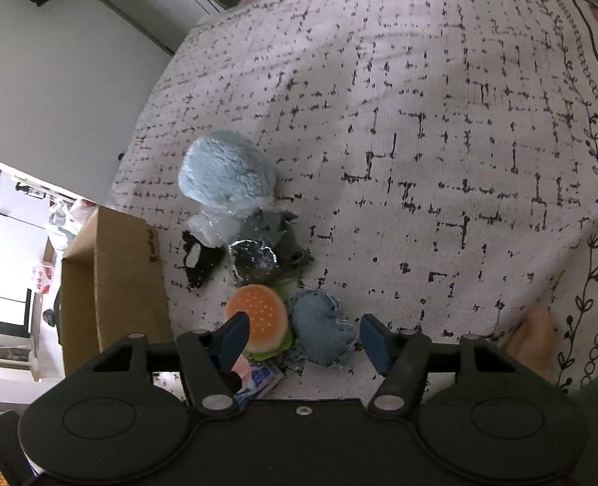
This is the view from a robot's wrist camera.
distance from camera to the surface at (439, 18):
225 millimeters.
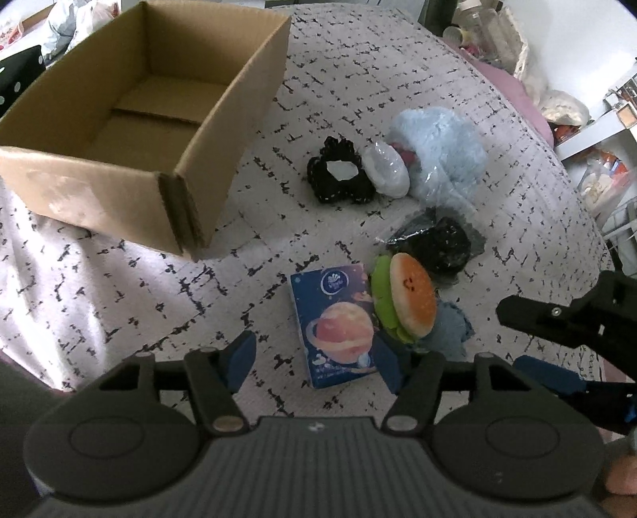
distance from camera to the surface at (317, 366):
159 millimeters.
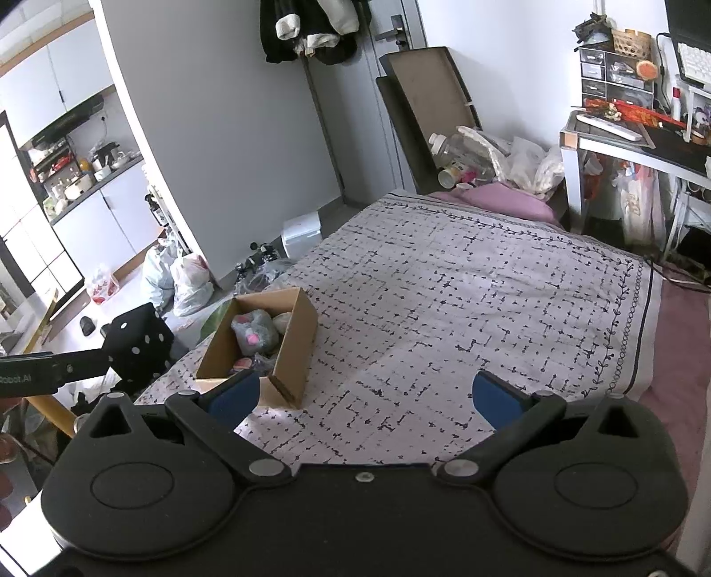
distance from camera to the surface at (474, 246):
667 millimeters.
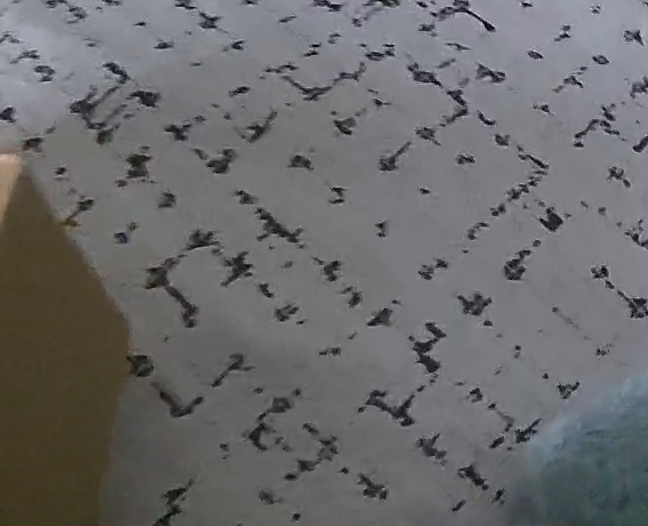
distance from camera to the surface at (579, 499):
142 millimeters.
